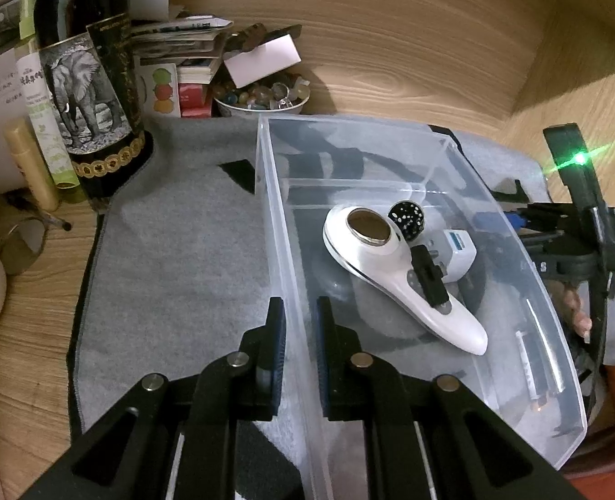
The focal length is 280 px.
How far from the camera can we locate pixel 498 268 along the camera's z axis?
0.167 m

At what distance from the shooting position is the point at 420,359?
170 millimetres

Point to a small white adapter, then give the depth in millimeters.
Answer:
(455, 247), 179 millimeters

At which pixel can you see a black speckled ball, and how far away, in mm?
(407, 215), 208 mm

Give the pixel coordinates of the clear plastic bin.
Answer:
(275, 233)

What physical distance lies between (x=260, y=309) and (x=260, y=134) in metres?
0.109

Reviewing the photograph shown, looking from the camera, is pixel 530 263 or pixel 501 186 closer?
pixel 530 263

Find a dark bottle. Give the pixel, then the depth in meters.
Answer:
(88,92), 0.112 meters

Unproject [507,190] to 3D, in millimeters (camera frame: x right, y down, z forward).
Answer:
(288, -80, 320)

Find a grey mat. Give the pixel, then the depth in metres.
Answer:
[184, 260], 0.182 metres

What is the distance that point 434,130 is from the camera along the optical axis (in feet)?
1.159

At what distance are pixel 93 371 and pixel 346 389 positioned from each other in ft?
0.518

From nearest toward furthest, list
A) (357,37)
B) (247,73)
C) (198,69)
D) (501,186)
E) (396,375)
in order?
1. (396,375)
2. (198,69)
3. (247,73)
4. (357,37)
5. (501,186)

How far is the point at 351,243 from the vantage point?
17.0cm

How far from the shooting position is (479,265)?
187 mm

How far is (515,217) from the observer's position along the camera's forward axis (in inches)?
8.56

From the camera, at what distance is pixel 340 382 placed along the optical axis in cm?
7.4

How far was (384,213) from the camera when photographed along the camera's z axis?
0.236m

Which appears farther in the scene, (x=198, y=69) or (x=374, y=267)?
(x=198, y=69)

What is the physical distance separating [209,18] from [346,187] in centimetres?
19.7

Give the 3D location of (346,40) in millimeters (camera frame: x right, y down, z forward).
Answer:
(52, -265, 280)

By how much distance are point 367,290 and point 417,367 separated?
6.6 centimetres
